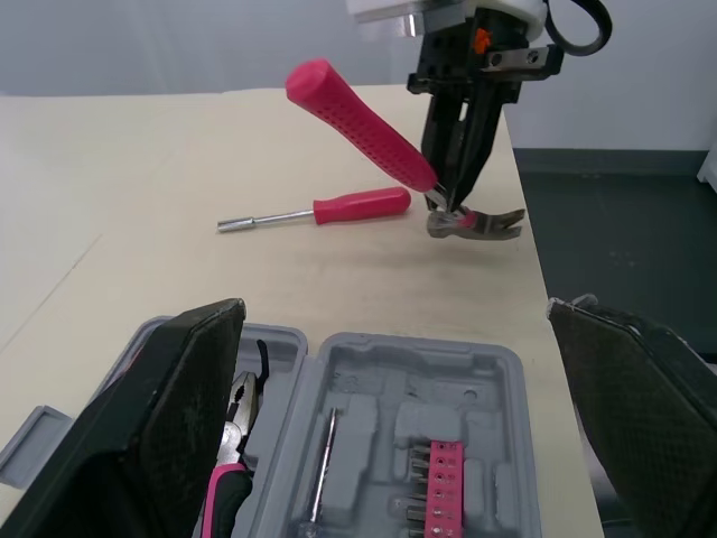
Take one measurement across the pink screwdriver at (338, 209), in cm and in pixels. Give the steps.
Actual size: about 17.0 cm
Opposite edges: (217, 228), (410, 198)
Apparent size = sqrt((410 - 217)^2 + (228 - 198)^2) = 195 px
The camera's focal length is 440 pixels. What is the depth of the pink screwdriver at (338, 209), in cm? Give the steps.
Depth = focal length * actual size / apparent size = 440 * 17.0 / 195 = 38.4 cm
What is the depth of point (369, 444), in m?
0.223
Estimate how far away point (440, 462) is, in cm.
21.3
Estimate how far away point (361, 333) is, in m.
0.274
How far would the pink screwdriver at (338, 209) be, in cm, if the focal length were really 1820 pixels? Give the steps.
Depth = focal length * actual size / apparent size = 1820 * 17.0 / 195 = 158.7 cm
